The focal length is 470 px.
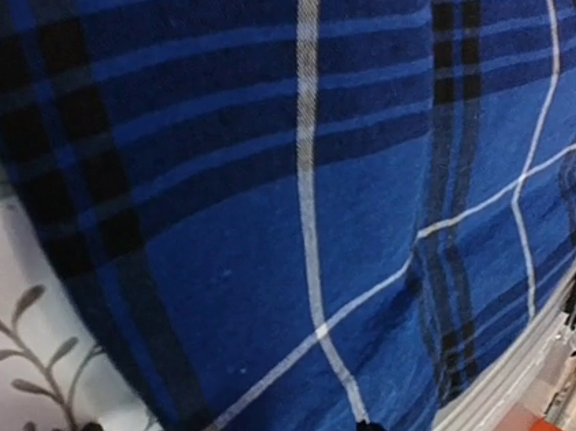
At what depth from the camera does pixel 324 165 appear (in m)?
0.093

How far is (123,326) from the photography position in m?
0.076

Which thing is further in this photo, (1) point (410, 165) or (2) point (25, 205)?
(1) point (410, 165)

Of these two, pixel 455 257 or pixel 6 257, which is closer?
pixel 6 257

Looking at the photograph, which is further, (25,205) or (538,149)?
(538,149)

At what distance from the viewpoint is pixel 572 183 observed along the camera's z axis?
191 mm

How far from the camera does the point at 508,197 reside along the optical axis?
0.530ft

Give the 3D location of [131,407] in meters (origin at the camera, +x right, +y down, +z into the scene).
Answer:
(-0.034, 0.043, 0.093)

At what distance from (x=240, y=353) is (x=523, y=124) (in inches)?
4.47

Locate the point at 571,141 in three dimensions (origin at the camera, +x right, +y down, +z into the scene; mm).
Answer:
(118, -30, 168)

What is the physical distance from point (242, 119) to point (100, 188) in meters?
0.026

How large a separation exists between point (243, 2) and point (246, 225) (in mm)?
40

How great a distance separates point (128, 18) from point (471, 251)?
13.8cm

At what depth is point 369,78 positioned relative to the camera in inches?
3.42

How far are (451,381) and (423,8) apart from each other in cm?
14.0

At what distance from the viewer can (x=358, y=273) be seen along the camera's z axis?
11.5 cm

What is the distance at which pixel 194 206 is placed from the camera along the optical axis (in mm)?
78

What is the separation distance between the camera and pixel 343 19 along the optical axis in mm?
76

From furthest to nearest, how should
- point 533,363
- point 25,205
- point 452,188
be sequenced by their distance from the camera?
point 533,363 > point 452,188 > point 25,205

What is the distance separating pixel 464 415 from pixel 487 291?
0.555 ft

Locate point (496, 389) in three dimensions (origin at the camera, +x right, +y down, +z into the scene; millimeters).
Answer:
(165, 133, 323)

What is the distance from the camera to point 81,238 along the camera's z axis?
0.066 metres

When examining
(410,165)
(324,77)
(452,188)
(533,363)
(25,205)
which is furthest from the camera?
(533,363)
